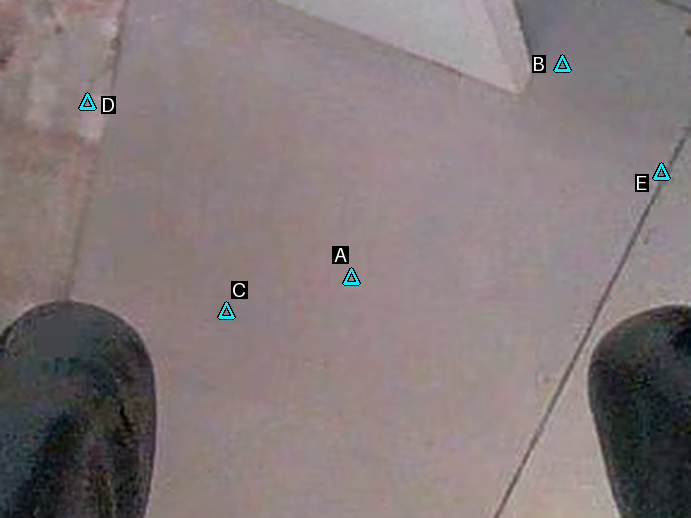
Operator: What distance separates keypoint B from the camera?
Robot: 629 mm.
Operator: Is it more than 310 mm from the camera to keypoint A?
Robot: Yep.
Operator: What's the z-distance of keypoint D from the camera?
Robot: 737 mm.
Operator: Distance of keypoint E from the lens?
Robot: 613 mm.
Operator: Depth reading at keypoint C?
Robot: 696 mm.
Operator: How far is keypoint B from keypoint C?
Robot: 283 mm.
